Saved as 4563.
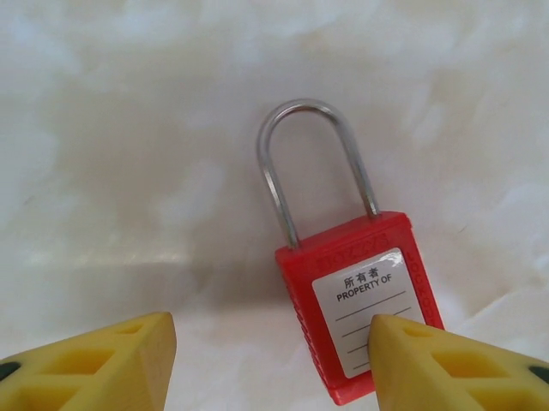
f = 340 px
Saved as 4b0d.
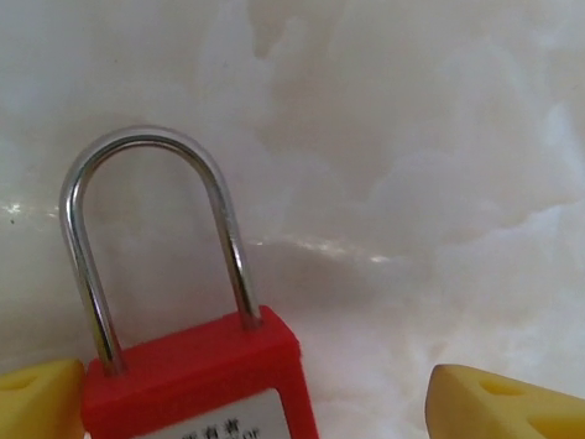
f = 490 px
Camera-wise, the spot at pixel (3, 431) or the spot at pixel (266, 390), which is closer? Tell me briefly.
Closer: the spot at pixel (3, 431)
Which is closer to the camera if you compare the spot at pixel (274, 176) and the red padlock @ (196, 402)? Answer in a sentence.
It's the red padlock @ (196, 402).
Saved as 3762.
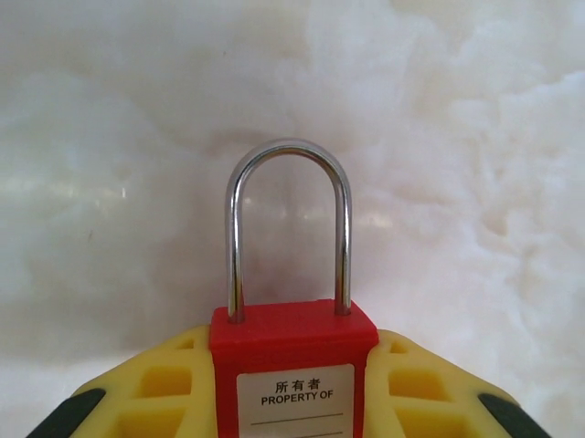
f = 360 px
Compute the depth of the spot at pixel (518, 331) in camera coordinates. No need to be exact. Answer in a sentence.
I'd say 0.14 meters.
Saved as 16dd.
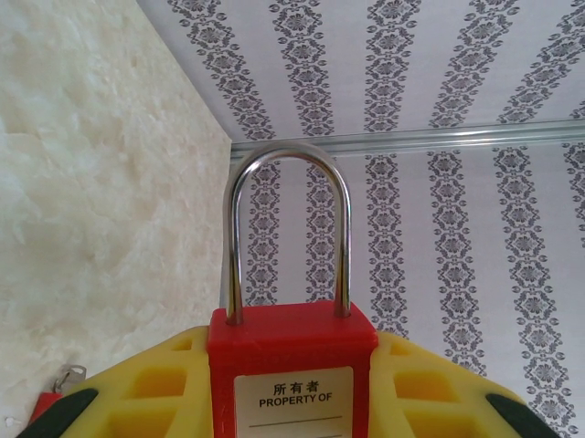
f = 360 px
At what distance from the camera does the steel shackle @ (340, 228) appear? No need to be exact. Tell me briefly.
Approximately 0.09 meters.
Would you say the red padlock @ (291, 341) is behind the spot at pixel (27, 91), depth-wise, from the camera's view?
nope
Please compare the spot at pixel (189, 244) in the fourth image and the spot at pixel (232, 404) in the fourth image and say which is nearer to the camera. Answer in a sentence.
The spot at pixel (232, 404) in the fourth image is closer.
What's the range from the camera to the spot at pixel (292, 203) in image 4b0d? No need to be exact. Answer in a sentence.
It's roughly 0.10 meters from the lens.
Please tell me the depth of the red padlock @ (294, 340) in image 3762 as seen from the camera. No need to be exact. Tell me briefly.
Roughly 0.08 meters.
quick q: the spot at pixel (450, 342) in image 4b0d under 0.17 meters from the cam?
yep
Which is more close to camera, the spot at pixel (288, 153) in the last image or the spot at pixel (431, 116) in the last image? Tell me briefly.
Closer: the spot at pixel (288, 153) in the last image
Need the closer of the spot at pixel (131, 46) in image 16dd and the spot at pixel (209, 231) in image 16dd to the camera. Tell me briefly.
The spot at pixel (131, 46) in image 16dd.
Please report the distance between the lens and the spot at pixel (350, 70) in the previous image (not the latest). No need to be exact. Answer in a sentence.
It's 0.10 meters away.
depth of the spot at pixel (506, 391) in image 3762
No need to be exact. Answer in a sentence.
The depth is 0.06 meters.
